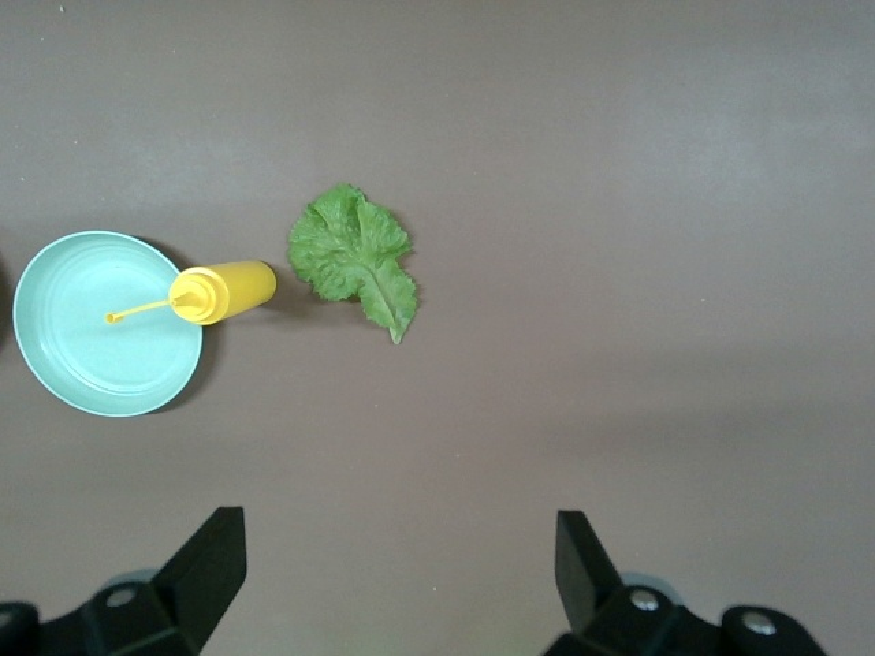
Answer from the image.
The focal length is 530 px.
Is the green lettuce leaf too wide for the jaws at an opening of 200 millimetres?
no
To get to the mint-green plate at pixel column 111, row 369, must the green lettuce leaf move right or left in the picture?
left
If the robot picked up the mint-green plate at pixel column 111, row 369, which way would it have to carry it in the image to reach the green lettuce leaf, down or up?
up
